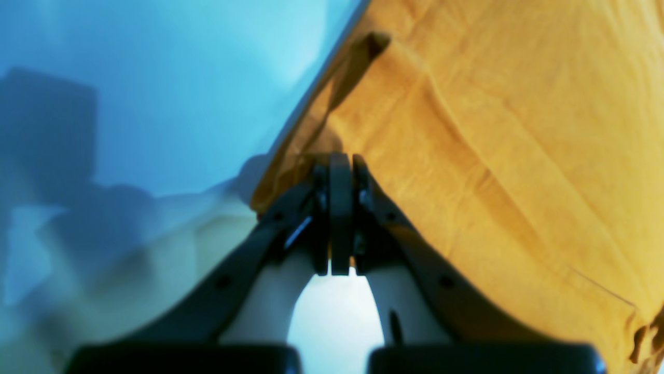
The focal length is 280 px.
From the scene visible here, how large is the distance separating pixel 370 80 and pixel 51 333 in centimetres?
16.8

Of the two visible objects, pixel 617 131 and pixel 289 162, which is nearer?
pixel 289 162

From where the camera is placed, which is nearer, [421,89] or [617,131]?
[421,89]

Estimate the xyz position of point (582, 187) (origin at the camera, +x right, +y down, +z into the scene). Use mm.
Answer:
(168, -2, 191)

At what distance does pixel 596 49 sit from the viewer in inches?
6.86

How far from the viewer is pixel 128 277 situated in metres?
0.115

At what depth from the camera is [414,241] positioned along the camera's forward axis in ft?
0.253

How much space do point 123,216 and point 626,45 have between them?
30.1 centimetres

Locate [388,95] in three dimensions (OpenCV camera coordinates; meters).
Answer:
(0.024, -0.045, 0.133)

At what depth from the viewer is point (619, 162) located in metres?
0.197

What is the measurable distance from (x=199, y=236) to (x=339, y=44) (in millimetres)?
102

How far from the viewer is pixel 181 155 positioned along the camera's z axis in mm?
111

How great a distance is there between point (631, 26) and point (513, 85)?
10.0 cm

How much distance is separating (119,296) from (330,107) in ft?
0.388

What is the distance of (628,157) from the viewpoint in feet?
0.651

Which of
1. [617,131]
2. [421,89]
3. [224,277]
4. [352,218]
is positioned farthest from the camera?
[617,131]

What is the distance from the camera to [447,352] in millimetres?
38

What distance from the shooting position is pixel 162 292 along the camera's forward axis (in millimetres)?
119

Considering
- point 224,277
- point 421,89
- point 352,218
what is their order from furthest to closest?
point 421,89
point 352,218
point 224,277

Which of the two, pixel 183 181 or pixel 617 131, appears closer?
pixel 183 181

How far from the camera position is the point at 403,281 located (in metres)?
0.071

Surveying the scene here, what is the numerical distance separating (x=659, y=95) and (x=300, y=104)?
0.856ft

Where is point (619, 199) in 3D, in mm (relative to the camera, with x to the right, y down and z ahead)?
(206, 7, 202)
